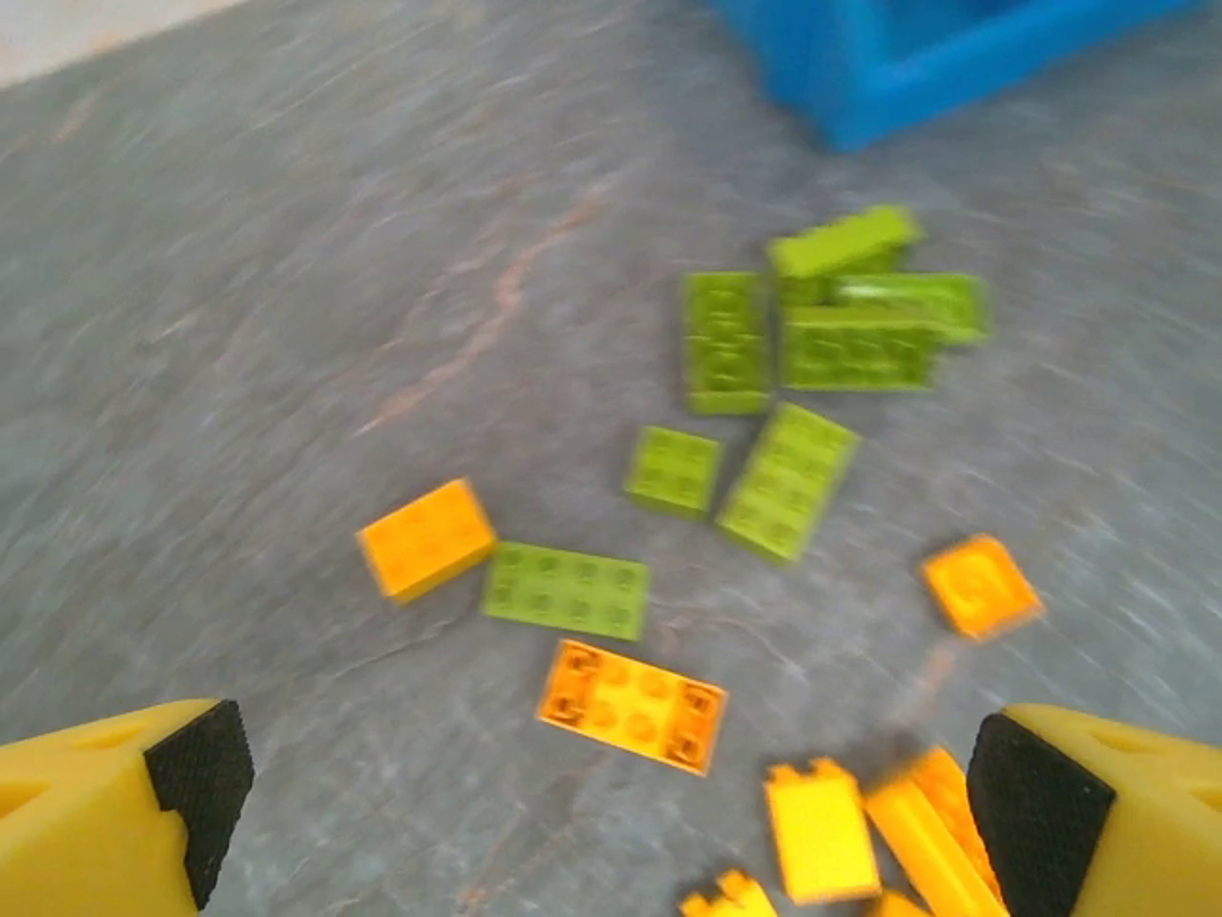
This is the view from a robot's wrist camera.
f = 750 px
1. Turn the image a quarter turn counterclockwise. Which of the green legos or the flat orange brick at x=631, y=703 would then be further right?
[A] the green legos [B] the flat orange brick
B
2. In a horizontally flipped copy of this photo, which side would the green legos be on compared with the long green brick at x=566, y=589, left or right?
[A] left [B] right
A
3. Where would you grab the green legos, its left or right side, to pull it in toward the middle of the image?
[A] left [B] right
A
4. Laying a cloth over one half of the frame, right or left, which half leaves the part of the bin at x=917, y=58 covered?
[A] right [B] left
A
